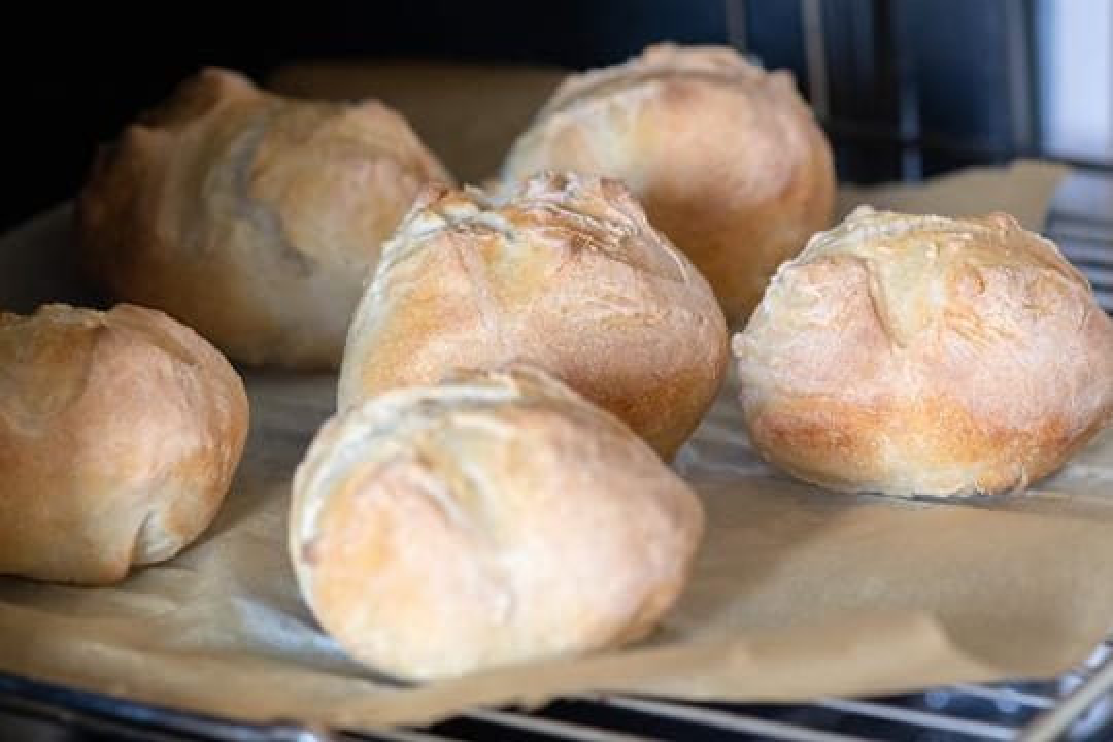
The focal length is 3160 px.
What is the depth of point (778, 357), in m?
0.822
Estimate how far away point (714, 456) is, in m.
0.858
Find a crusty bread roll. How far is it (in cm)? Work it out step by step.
Pixel: (487, 528)
Edge pixels: (293, 528), (701, 524)
Size in the image = √((701 − 293)² + (528 − 524)²) = 408 px
Actual size ≈ 9.0 cm
Depth = focal length × actual size / size in the image = 3160 × 9.0 / 408 = 69.7 cm
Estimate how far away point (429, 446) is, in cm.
70.3
